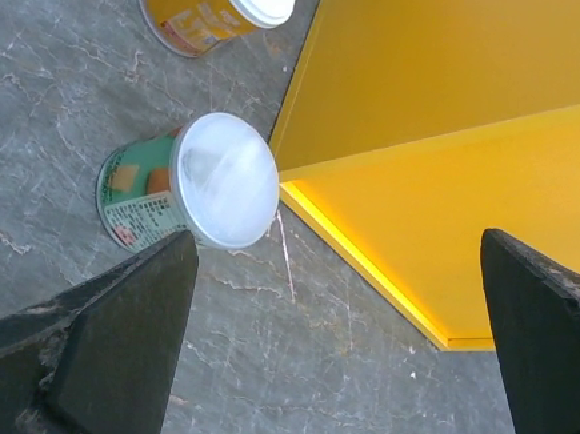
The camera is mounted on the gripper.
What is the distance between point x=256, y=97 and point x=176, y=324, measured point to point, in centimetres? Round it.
28 cm.
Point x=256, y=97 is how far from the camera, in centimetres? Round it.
39 cm.
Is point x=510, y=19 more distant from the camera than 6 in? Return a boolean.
True
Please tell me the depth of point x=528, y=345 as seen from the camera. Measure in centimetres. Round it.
11 cm.
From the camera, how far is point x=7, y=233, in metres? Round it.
0.24 m.
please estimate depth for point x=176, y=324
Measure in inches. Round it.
5 in.
